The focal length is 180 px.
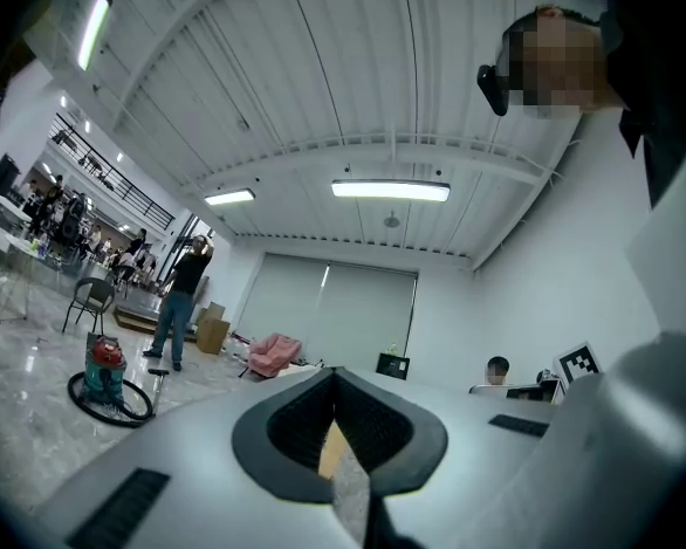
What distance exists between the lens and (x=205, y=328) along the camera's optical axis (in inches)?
112.73

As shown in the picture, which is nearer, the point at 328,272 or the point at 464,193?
the point at 464,193

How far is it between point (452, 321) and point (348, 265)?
84.51 inches

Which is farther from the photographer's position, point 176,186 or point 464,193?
point 176,186

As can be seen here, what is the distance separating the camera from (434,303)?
2762 mm

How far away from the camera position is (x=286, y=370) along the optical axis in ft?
7.770

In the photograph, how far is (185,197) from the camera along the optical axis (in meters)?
2.686

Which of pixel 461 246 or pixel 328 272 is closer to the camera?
pixel 461 246

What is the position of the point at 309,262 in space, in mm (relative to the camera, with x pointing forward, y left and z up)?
(3770, 720, 256)

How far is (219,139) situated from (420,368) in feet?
13.980

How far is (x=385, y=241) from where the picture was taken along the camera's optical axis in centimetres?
315.5

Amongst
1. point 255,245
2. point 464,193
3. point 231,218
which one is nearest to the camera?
point 464,193

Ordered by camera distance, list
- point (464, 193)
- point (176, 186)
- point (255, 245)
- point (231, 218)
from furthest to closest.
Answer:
1. point (255, 245)
2. point (231, 218)
3. point (176, 186)
4. point (464, 193)

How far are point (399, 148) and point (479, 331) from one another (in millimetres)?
2821

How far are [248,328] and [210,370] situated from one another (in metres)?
1.373

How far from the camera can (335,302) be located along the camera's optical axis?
3280 millimetres

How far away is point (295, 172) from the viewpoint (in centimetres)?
210.8

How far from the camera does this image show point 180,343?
1.606 meters

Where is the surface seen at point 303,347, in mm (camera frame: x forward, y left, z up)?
(3018, 704, -1327)

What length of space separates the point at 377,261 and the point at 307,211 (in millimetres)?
1543

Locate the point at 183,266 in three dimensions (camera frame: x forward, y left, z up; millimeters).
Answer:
(1668, 1924, 117)

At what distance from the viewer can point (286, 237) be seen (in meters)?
3.817

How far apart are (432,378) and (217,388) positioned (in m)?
2.972
